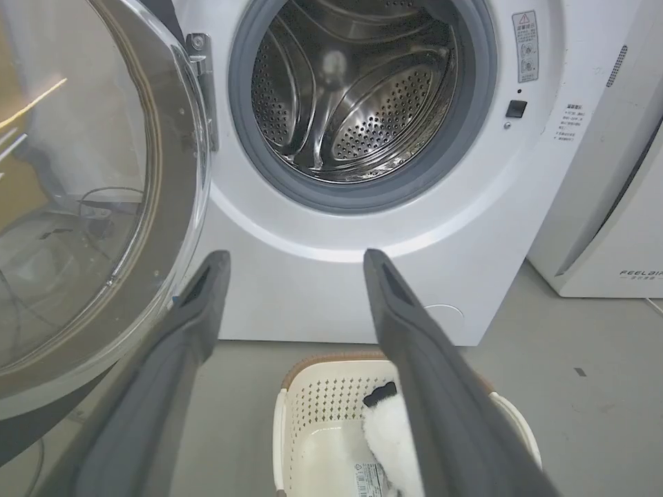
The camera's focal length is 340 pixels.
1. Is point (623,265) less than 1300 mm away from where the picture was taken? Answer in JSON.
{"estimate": true}
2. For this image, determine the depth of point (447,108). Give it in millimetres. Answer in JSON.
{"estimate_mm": 481}
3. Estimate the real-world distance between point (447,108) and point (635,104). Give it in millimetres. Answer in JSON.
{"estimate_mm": 478}
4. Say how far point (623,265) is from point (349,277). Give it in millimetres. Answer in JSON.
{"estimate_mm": 704}
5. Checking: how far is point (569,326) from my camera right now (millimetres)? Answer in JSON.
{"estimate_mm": 820}
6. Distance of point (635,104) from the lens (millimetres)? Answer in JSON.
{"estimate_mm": 670}
